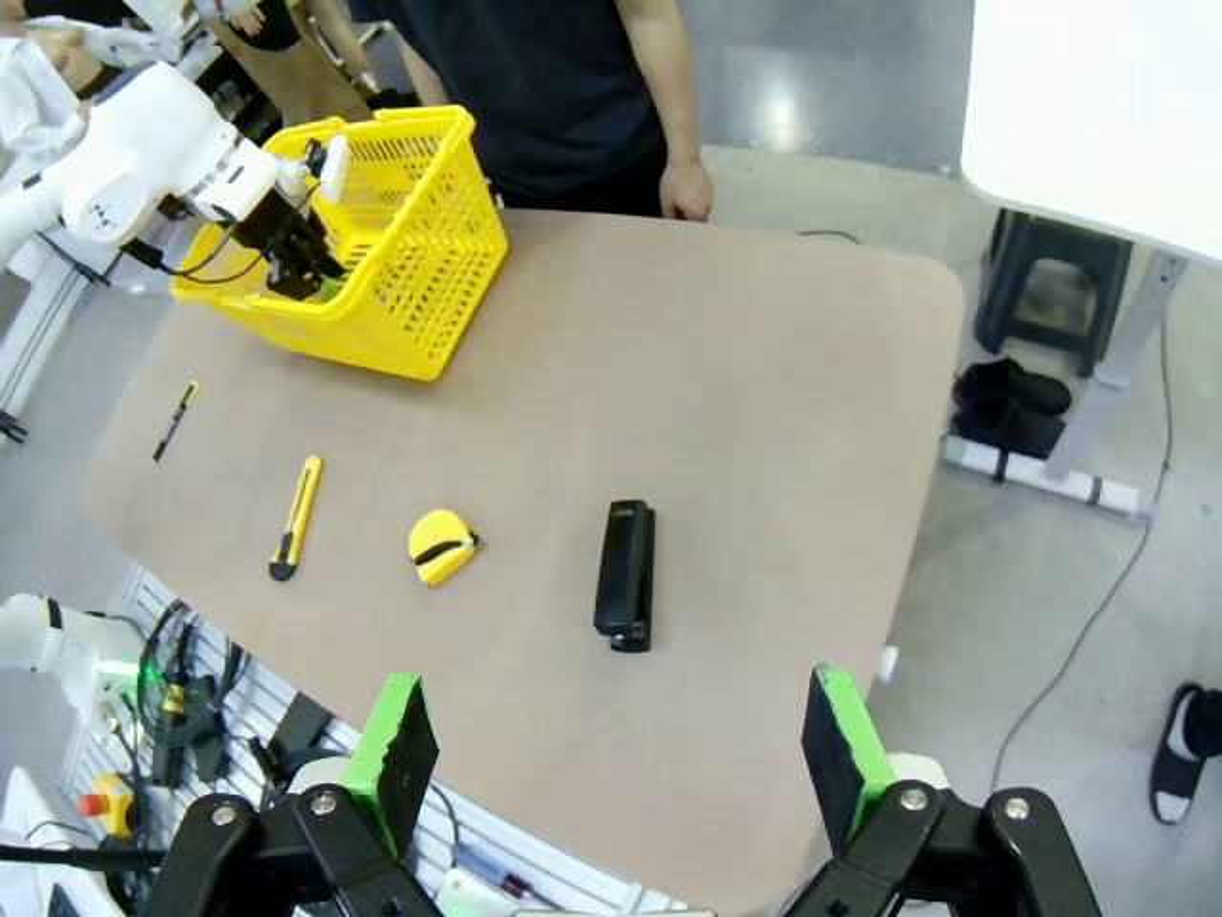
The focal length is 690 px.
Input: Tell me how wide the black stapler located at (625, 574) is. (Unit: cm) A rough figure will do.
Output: Best guess: 4 cm.
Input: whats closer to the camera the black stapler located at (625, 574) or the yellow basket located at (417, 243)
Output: the black stapler
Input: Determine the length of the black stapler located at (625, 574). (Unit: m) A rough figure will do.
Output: Estimated 0.12 m.
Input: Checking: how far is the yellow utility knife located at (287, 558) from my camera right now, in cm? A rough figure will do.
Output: 68 cm from the camera.
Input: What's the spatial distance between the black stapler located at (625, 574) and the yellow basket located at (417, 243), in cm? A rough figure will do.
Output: It's about 36 cm.
